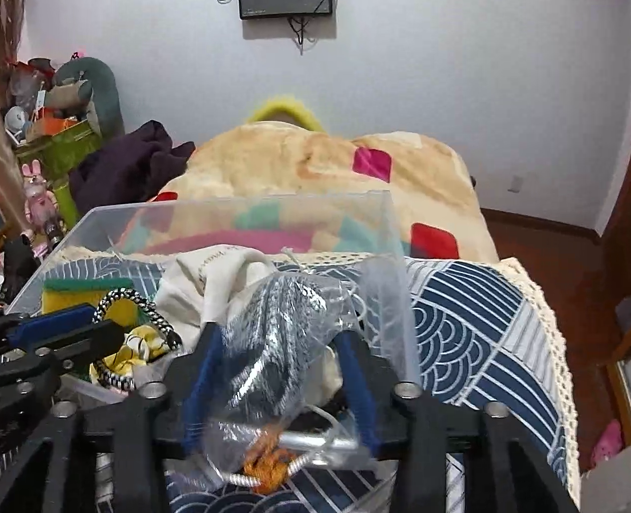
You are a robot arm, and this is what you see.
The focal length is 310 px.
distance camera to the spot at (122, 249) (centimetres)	26.2
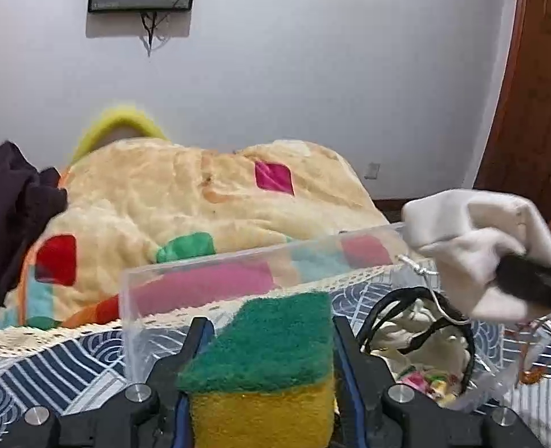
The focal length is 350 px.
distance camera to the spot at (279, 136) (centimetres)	161.4
